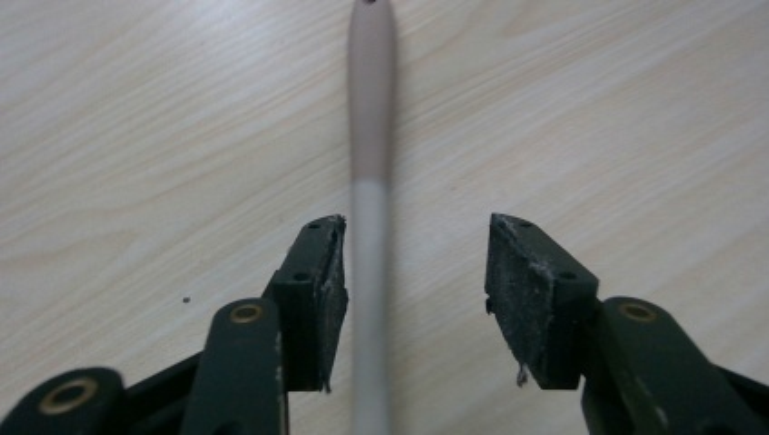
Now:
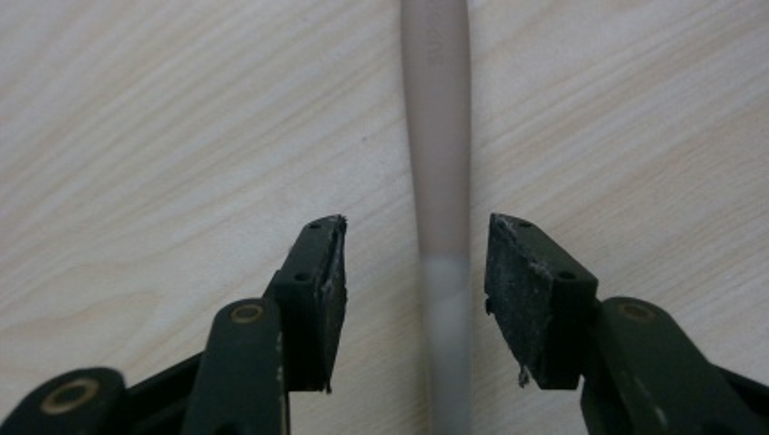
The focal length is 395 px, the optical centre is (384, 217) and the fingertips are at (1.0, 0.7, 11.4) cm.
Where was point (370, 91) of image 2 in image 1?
[324, 87]
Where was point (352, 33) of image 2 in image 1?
[315, 50]
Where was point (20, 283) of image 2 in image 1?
[15, 227]
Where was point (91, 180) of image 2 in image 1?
[97, 148]
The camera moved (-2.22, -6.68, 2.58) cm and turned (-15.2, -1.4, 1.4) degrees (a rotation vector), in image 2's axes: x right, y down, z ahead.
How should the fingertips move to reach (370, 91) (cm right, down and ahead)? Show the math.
In image 1: (324, 87)
Lens distortion: small
Corrected for the turn = (324, 87) rotated by (15.2, 1.4, -1.4) degrees = (321, -41)
Parallax in y = -41 − 91 = -132 px
Pixels from centre = -41 − 217 = -258 px
Depth = (focal length × move down − pixels from centre × move ahead) ÷ parallax = (395 × (-6.68) − (-258) × 2.58) ÷ (-132) = (-2638.6 − (-665.64)) ÷ (-132) = -1972.96 ÷ (-132) = 14.9 cm
Right of the camera = (x − centre x) × depth ÷ focal length = (370 − 384) × 14.9 ÷ 395 = -0.5 cm
Down from the camera = (y − centre y) × depth ÷ focal length = (91 − 217) × 14.9 ÷ 395 = -4.8 cm
Offset = (right, down, depth) − fingertips = (-0.5, -4.8, 14.9) − (1.0, 0.7, 11.4) = (-1.5, -5.5, 3.5) cm
Between the fingers? no
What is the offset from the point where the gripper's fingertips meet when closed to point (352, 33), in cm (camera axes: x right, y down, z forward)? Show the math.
In image 1: (315, 50)
Lens distortion: small
Corrected for the turn = (315, 50) rotated by (15.2, 1.4, -1.4) degrees = (308, -90)
Parallax in y = -90 − 33 = -123 px
Pixels from centre = -90 − 217 = -307 px
Depth = (focal length × move down − pixels from centre × move ahead) ÷ parallax = (395 × (-6.68) − (-307) × 2.58) ÷ (-123) = (-2638.6 − (-792.06)) ÷ (-123) = -1846.54 ÷ (-123) = 15.0 cm
Right of the camera = (x − centre x) × depth ÷ focal length = (352 − 384) × 15.0 ÷ 395 = -1.2 cm
Down from the camera = (y − centre y) × depth ÷ focal length = (33 − 217) × 15.0 ÷ 395 = -7.0 cm
Offset = (right, down, depth) − fingertips = (-1.2, -7.0, 15.0) − (1.0, 0.7, 11.4) = (-2.2, -7.7, 3.6) cm
Between the fingers? no
